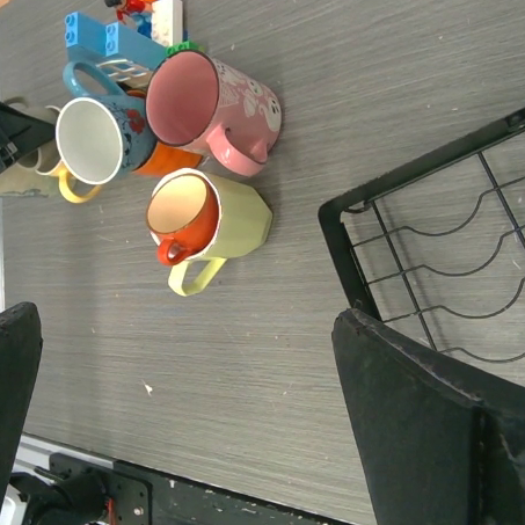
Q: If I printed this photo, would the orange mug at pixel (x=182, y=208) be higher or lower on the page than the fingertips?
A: Higher
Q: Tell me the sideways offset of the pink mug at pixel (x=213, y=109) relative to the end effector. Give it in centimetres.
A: Right 1.9 cm
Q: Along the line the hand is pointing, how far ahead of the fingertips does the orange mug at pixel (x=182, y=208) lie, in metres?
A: 0.235 m
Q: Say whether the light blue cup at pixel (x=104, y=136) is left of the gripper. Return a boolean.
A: True
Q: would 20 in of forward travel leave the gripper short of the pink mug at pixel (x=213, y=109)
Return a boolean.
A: False
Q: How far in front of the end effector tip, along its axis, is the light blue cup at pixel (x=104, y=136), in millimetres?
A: 320 mm
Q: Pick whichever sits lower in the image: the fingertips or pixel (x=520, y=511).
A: Pixel (x=520, y=511)
